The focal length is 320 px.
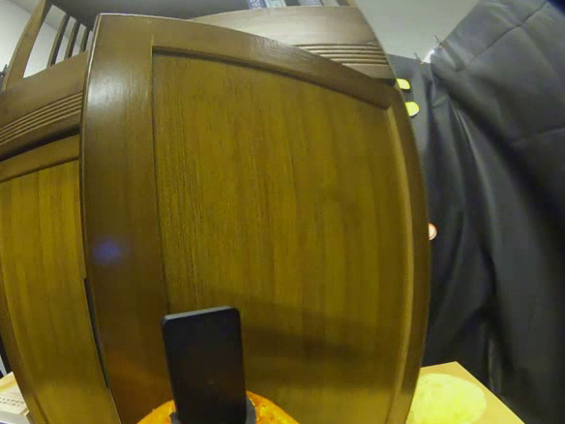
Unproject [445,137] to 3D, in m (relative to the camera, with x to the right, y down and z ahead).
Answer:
(0.653, -0.354, 1.089)

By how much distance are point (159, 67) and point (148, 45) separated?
2.0 cm

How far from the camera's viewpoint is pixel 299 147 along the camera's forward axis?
0.197m

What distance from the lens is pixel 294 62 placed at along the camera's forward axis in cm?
20.1

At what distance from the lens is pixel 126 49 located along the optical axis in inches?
5.55

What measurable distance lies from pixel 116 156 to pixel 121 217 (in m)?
0.035

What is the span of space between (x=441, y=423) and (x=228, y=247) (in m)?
0.500

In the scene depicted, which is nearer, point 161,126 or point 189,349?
point 189,349

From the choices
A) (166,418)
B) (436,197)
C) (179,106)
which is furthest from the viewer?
(436,197)

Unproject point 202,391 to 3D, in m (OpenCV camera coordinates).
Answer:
(-0.028, 0.077, 0.097)

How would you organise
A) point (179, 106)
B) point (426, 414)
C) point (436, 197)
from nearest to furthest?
1. point (179, 106)
2. point (426, 414)
3. point (436, 197)

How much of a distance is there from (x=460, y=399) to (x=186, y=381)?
1.711 feet

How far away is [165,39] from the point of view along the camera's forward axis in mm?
158

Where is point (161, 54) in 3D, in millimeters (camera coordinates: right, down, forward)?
(-65, -112, 157)

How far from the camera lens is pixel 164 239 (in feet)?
0.493

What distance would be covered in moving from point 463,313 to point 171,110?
110.6 centimetres

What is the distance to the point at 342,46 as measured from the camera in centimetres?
27.1

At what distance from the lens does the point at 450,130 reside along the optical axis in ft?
3.529

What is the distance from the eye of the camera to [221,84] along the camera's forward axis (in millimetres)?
174

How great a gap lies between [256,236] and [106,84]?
128mm

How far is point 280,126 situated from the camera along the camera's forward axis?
19.2cm

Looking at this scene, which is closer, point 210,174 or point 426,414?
point 210,174

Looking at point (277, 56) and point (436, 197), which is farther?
point (436, 197)
